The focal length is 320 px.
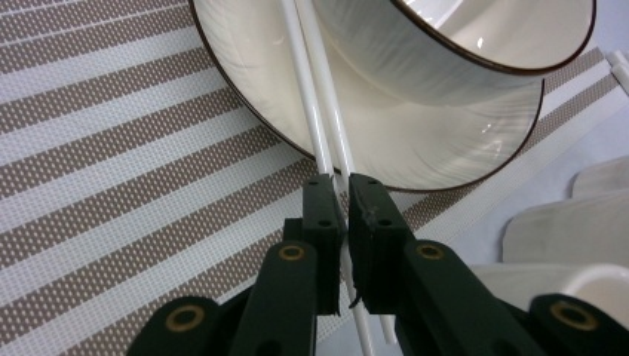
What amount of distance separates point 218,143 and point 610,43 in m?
0.322

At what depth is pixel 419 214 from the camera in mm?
162

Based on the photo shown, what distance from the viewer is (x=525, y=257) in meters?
0.154

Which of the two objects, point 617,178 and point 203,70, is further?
point 617,178

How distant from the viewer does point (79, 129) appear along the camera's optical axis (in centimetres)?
12.3

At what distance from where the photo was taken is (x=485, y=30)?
16.0 centimetres

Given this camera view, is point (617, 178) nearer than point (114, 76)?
No

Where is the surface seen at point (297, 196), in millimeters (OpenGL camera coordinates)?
(-8, -8, -144)

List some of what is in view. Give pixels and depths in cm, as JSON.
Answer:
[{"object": "bowl", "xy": [445, 45], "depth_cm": 9.2}, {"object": "plate", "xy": [260, 89], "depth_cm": 13.7}]

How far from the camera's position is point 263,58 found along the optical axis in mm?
146

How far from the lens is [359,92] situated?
0.162 meters

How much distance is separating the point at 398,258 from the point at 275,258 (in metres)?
0.029

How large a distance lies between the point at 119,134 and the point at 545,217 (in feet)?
0.644

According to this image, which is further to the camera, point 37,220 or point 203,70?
point 203,70

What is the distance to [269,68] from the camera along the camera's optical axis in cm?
14.6

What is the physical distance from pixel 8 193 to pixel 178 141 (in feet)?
0.193

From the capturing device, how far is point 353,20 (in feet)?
0.338

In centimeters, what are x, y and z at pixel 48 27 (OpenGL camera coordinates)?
(-10.8, 6.1, -12.9)
